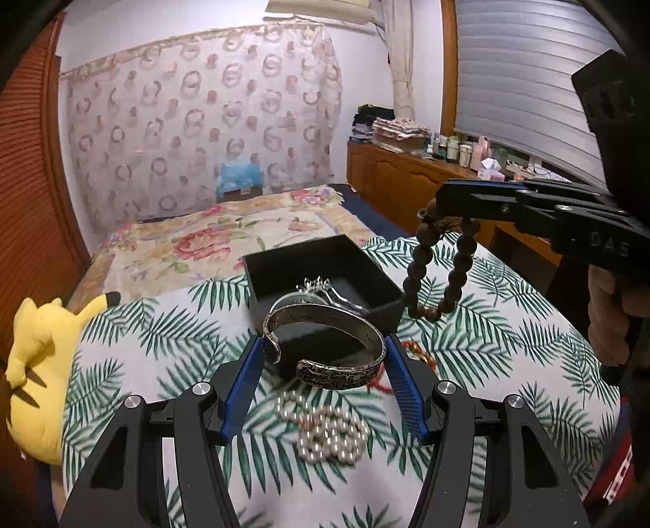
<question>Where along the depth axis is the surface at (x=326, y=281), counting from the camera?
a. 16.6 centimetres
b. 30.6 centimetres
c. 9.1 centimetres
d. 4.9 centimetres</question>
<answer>b.</answer>
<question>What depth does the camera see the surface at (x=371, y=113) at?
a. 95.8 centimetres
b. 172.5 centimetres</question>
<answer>b.</answer>
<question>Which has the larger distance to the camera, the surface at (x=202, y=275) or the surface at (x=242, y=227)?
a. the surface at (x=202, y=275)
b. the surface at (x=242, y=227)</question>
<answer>b.</answer>
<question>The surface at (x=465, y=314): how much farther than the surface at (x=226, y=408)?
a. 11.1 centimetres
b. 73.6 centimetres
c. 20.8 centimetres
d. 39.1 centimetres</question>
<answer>c.</answer>
